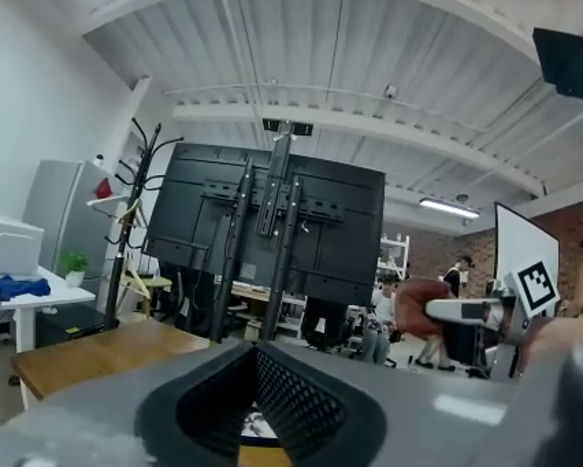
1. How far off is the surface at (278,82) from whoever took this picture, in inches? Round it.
Roughly 71 inches from the viewpoint.
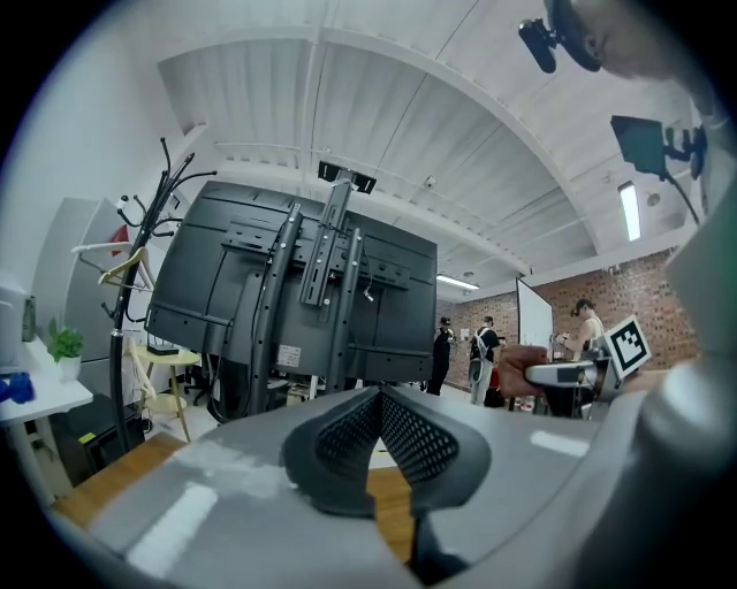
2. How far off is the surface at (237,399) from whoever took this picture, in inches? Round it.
Roughly 35 inches from the viewpoint.
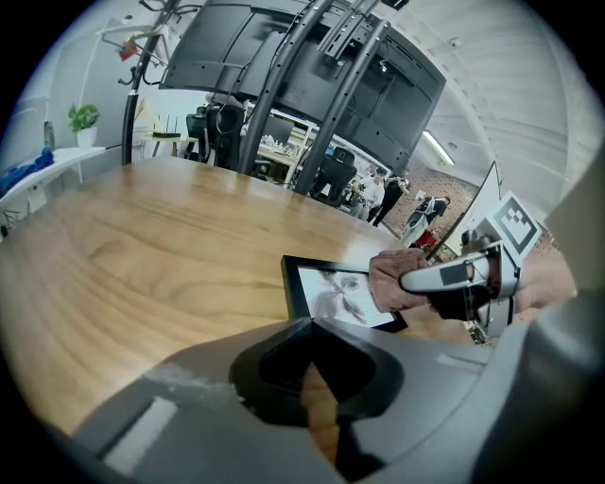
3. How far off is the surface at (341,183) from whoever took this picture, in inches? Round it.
Roughly 70 inches from the viewpoint.
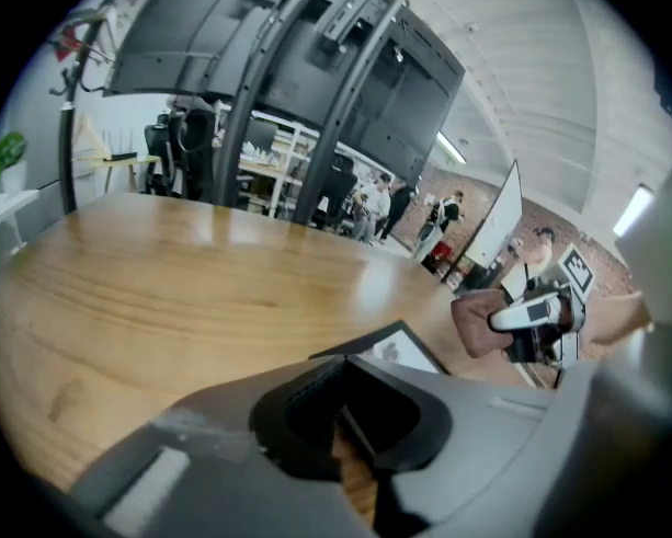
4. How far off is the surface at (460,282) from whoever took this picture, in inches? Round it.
Roughly 101 inches from the viewpoint.
